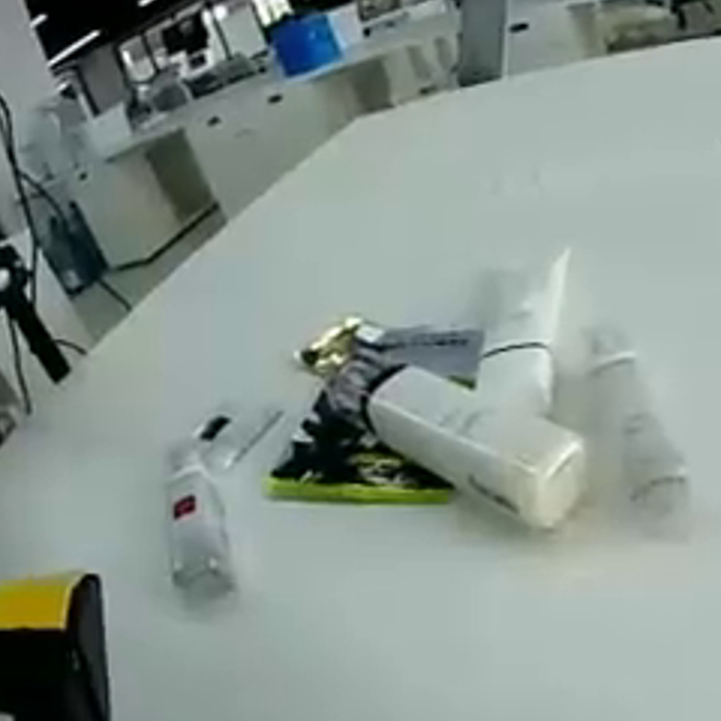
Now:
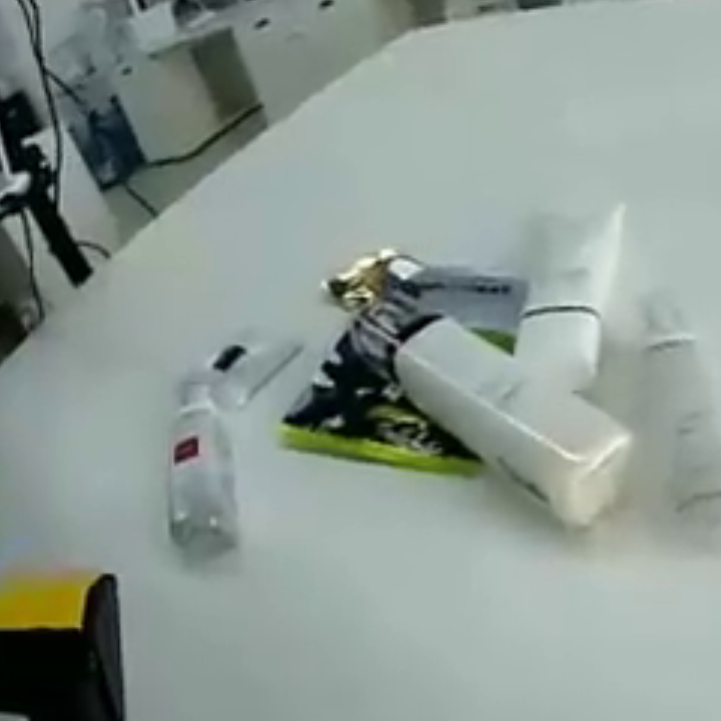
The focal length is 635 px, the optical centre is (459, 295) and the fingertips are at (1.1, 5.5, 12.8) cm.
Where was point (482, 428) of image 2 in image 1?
[449, 454]
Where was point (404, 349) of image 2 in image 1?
[374, 399]
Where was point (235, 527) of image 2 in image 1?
[232, 570]
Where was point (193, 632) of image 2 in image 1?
[197, 669]
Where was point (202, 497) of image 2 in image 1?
[202, 543]
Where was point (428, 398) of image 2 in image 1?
[399, 437]
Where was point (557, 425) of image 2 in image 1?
[516, 441]
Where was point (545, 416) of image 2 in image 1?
[505, 436]
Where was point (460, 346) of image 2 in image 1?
[425, 388]
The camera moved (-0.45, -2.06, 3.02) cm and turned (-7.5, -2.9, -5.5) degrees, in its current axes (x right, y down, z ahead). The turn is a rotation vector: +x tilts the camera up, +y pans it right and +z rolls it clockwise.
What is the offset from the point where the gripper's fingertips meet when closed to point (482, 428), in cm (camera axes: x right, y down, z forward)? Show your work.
Same point in image 1: (449, 454)
Lens distortion: small
With the camera's turn undone = (449, 454) rotated by (7.5, 2.9, 5.5) degrees = (470, 368)
Disparity in y = 368 − 428 = -60 px
Pixels from centre = 368 − 295 = 73 px
Depth = (focal length × move down − pixels from centre × move ahead) ÷ disparity = (635 × (-2.06) − 73 × 3.02) ÷ (-60) = (-1308.1 − 220.46) ÷ (-60) = -1528.56 ÷ (-60) = 25.5 cm
Right of the camera = (x − centre x) × depth ÷ focal length = (482 − 459) × 25.5 ÷ 635 = 0.9 cm
Down from the camera = (y − centre y) × depth ÷ focal length = (428 − 295) × 25.5 ÷ 635 = 5.3 cm
From the fingertips = (right, down, depth) − fingertips = (0.9, 5.3, 25.5) − (1.1, 5.5, 12.8) = (-0.2, -0.2, 12.7) cm
Between the fingers? no
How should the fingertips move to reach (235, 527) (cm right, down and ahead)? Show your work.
Same point in image 1: (232, 570)
Lens distortion: too large to triangulate
Depth ≈ 27.6 cm
Right of the camera ≈ -10.7 cm
Down from the camera ≈ 11.1 cm
From the fingertips = (right, down, depth) − fingertips = (-10.7, 11.1, 27.6) − (1.1, 5.5, 12.8) = (-11.8, 5.6, 14.8) cm
Between the fingers? no
